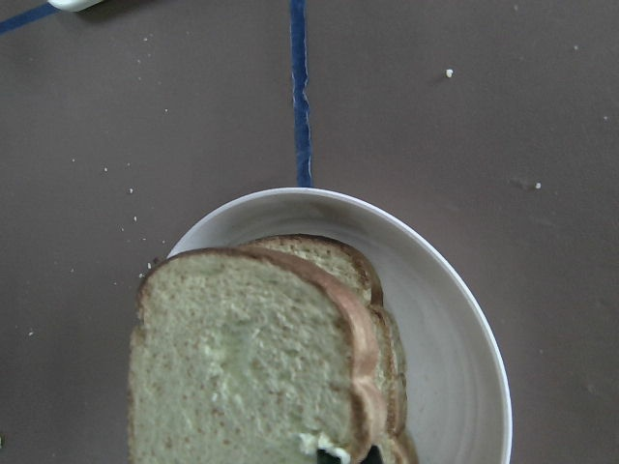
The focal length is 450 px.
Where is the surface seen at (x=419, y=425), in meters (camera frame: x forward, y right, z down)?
(0.214, 0.052, 0.094)

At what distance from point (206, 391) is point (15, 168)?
283 millimetres

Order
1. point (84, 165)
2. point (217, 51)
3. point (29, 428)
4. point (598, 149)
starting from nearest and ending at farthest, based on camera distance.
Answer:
point (598, 149) → point (217, 51) → point (84, 165) → point (29, 428)

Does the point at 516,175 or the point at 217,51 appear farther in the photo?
the point at 217,51

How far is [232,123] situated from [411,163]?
0.11 meters

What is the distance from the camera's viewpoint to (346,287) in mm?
209

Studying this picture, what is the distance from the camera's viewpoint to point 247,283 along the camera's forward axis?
0.17 metres

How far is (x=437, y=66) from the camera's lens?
0.22 m

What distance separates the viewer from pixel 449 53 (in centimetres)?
21.6

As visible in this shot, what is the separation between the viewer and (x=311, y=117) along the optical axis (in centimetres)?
24.6

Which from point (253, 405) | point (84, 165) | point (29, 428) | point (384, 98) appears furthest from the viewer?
point (29, 428)

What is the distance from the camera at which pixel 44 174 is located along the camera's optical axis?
33.9 centimetres

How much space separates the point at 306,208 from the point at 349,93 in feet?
0.22

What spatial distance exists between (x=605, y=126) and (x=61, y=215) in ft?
1.12

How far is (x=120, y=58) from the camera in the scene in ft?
1.00

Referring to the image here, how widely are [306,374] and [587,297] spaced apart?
126 millimetres

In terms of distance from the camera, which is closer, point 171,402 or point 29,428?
point 171,402

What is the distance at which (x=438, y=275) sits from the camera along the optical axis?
0.628 ft

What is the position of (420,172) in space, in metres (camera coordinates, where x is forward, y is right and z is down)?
(0.222, 0.054, -0.029)

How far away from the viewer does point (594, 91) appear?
191 mm

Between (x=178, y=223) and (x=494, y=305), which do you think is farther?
(x=178, y=223)

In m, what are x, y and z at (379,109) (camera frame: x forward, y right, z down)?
(0.230, 0.035, -0.062)

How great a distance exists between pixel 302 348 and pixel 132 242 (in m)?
0.19
